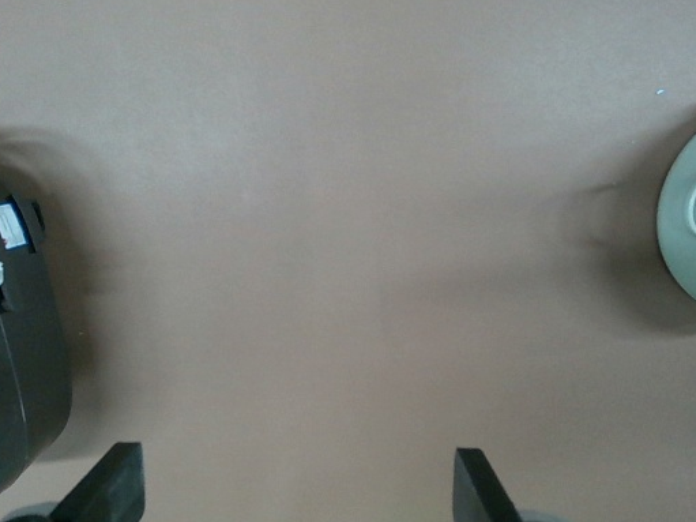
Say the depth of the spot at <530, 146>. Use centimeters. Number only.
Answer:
60.2
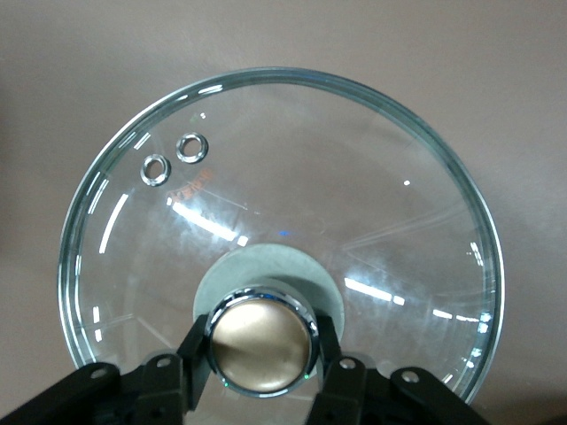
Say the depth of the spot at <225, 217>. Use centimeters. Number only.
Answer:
26.5
